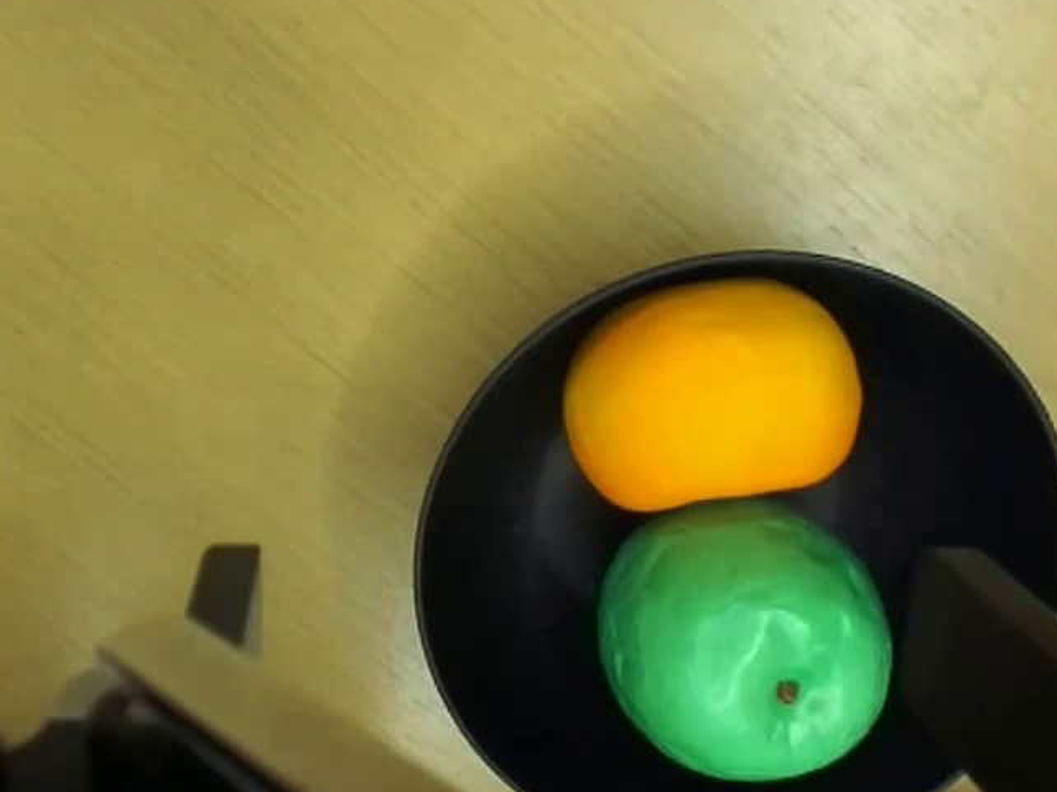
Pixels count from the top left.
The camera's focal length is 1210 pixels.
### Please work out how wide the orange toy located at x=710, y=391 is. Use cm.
Around 7.7 centimetres, I'd say.

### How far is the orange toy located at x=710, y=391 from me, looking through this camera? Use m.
Around 0.308 metres.

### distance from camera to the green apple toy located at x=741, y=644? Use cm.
It's about 31.7 centimetres away.

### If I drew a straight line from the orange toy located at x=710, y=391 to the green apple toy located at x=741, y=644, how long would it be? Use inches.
Best guess: 2.7 inches.

